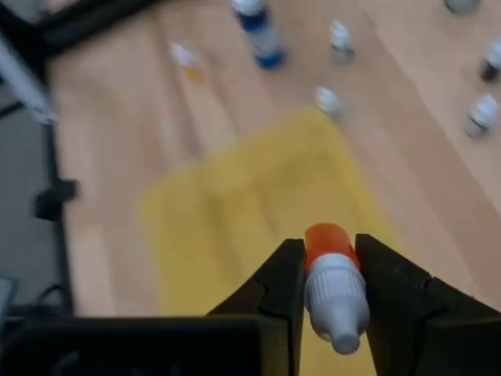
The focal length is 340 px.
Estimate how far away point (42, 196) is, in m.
0.406
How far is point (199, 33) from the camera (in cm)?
45.9
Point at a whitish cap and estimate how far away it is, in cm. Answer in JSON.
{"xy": [329, 282], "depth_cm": 8.2}
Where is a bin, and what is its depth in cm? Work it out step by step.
Pixel: (232, 230)
Endpoints: (148, 246), (362, 175)
Span in the image = sqrt((362 - 148)^2 + (246 - 175)^2) = 225 px
Real span ≈ 23.7 cm
Depth = focal length * real span / span in the image = 340 * 23.7 / 225 = 35.8 cm
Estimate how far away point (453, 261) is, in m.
0.289
